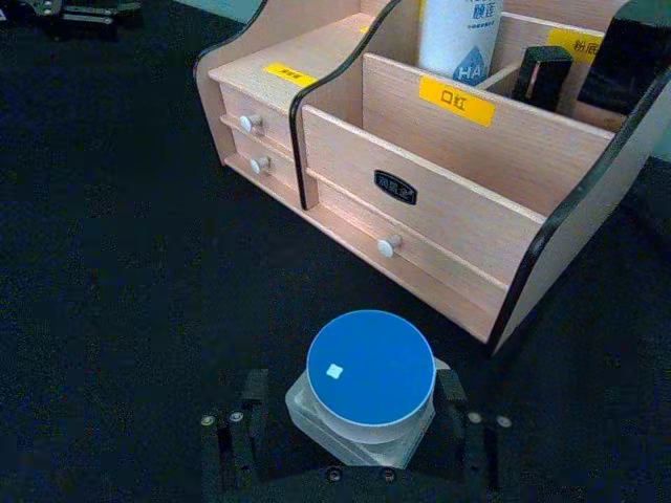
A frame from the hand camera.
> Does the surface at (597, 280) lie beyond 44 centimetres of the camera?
No.
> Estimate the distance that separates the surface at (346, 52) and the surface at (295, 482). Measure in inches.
Around 12.5 inches.
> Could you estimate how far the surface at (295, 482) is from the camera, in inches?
Around 3.9 inches.
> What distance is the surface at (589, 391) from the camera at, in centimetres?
Around 21.6 centimetres.
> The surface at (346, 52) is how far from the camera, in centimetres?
Around 33.2 centimetres.
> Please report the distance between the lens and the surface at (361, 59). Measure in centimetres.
Around 27.4 centimetres.
